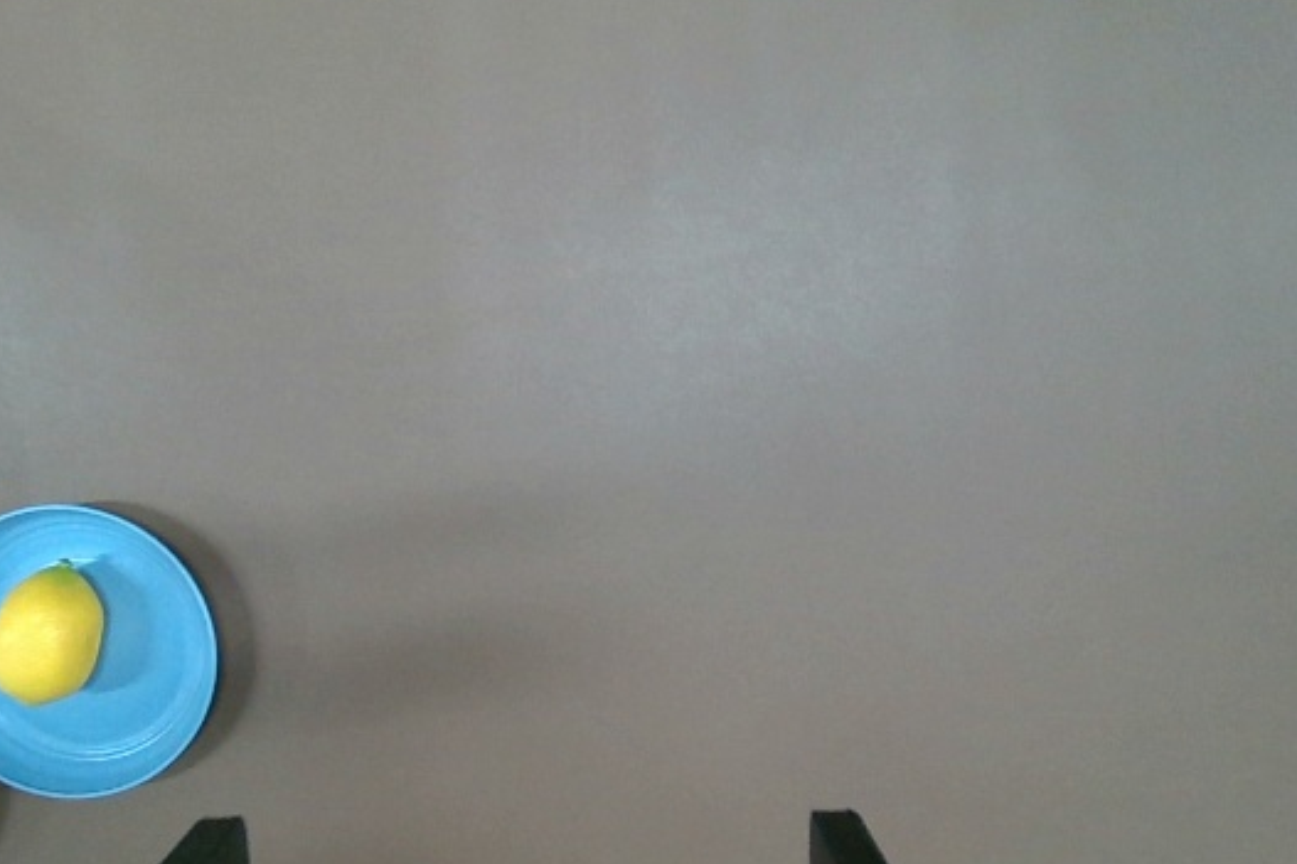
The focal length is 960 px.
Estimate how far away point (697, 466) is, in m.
0.633
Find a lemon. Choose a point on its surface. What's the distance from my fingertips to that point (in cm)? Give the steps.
Where the fingertips would meet: at (533, 825), depth ≈ 16.4 cm
Lemon: at (45, 633), depth ≈ 58.3 cm
Ahead = object depth - fingertip depth = 58.3 - 16.4 = 41.9 cm
Right of the fingertips ≈ -32.9 cm
Down from the fingertips ≈ 3.6 cm
Straight-line distance = √(ahead² + right² + down²) = √(41.9² + (-32.9)² + 3.6²) = 53.4 cm
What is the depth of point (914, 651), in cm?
64.7
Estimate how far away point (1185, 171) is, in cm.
61.3
